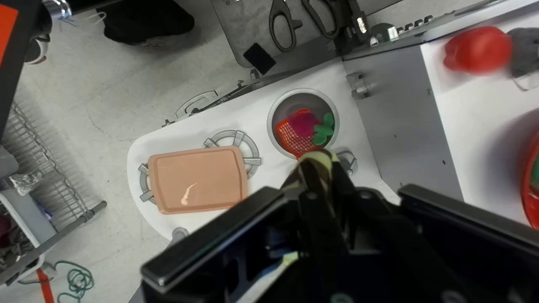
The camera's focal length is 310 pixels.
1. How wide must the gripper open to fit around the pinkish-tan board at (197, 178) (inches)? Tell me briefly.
The pinkish-tan board at (197, 178) has a width of 6.1 inches.
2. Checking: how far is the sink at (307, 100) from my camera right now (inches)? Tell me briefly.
The scene depth at the sink at (307, 100) is 27.4 inches.
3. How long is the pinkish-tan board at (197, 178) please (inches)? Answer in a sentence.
Based on the photo, the length of the pinkish-tan board at (197, 178) is estimated at 9.3 inches.
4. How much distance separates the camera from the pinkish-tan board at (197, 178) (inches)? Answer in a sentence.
The pinkish-tan board at (197, 178) has a depth from the camera of 28.5 inches.
